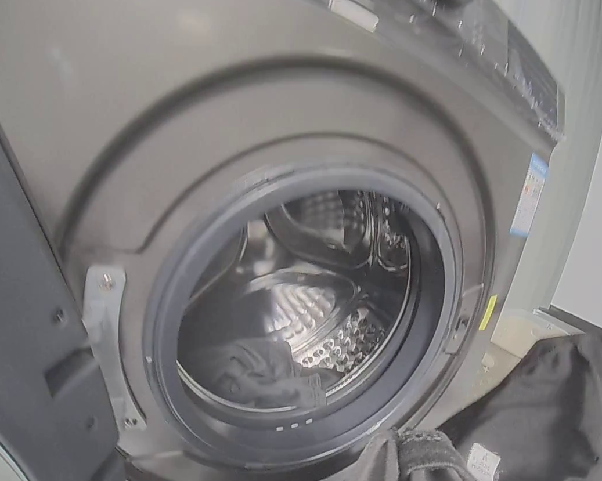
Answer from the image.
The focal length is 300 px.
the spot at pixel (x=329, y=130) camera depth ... 0.220 meters
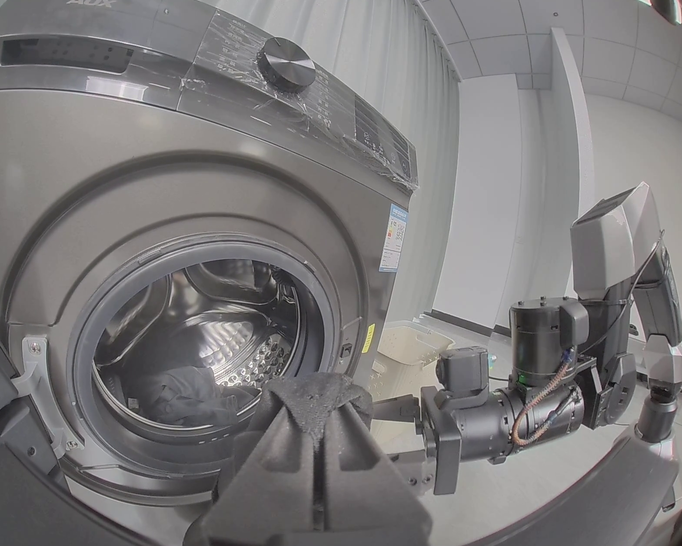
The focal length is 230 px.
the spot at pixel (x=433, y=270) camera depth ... 2.202 meters
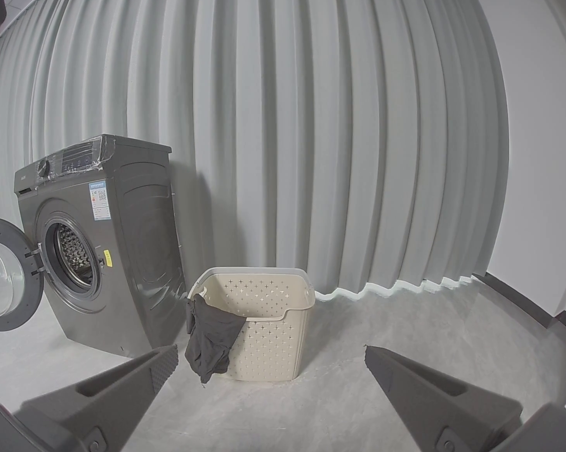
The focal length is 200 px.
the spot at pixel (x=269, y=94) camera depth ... 0.898 meters
